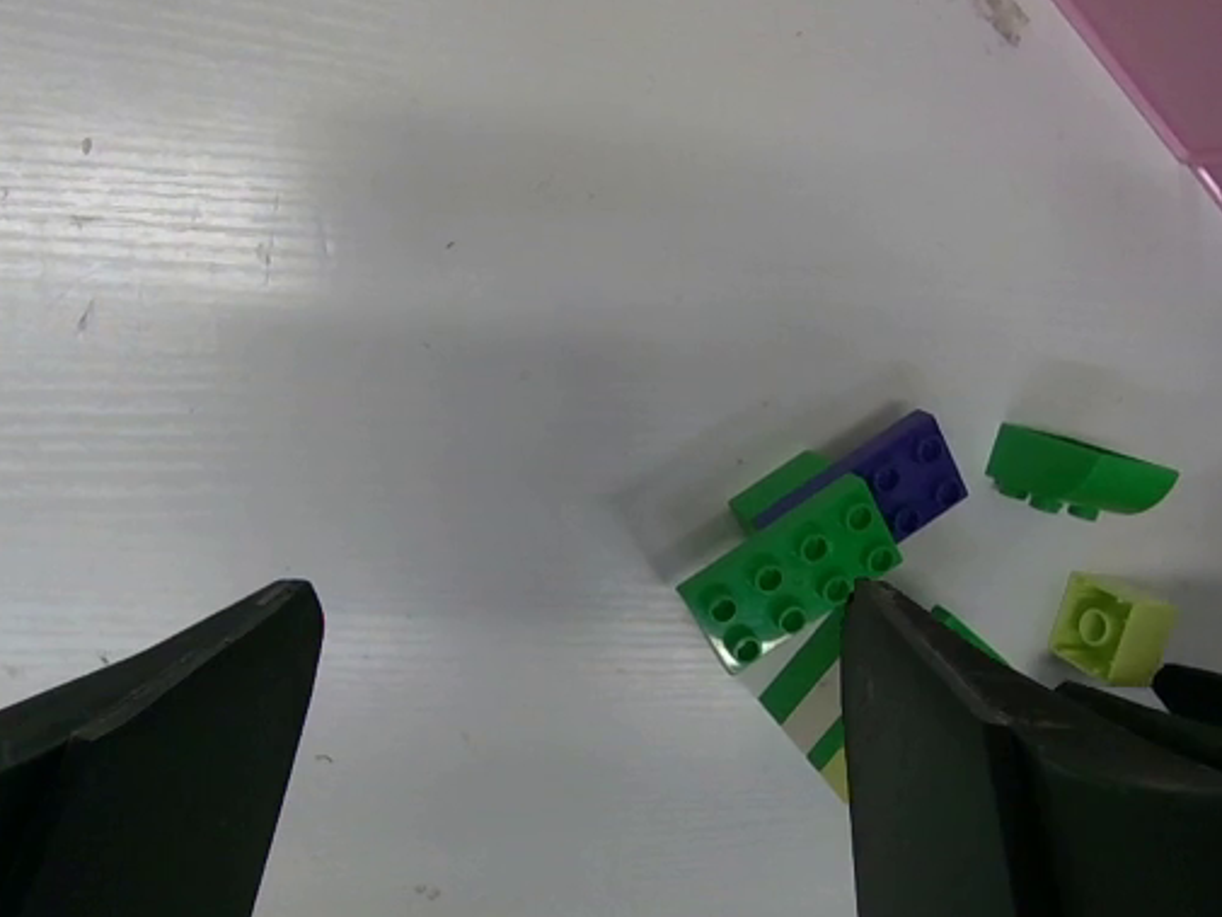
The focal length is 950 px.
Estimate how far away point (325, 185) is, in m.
0.255
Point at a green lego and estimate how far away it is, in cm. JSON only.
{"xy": [1048, 470], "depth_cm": 30.2}
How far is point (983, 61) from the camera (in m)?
0.288
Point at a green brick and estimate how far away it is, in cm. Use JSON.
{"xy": [1111, 627], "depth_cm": 33.2}
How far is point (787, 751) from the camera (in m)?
0.343
